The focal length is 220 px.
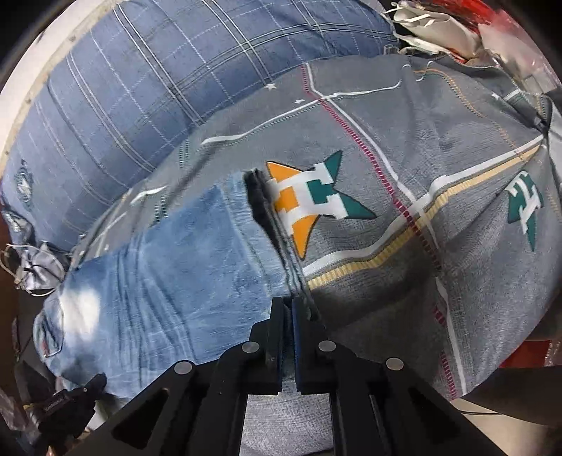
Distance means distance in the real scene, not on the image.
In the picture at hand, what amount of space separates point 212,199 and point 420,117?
21.6 cm

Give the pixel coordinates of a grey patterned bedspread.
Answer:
(438, 147)

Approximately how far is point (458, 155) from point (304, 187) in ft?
0.47

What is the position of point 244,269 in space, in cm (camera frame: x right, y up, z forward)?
(-2.6, -1.5, 14.6)

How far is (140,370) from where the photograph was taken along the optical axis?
0.15m

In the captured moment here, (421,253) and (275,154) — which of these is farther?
(275,154)

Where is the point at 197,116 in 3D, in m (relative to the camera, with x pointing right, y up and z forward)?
(-0.162, 0.251, 0.336)

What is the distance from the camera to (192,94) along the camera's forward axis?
0.987 feet

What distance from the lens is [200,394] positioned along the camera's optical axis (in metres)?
0.06

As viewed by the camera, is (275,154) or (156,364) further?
(275,154)

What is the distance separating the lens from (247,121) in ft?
0.86

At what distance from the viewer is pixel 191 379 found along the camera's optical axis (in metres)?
0.06

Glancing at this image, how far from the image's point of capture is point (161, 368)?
5.74 inches

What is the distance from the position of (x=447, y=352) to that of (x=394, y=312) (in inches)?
1.76

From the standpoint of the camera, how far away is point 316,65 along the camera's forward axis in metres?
0.27

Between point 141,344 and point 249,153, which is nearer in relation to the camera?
point 141,344

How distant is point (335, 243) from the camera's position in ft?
0.48

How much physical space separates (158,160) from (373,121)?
1.341ft
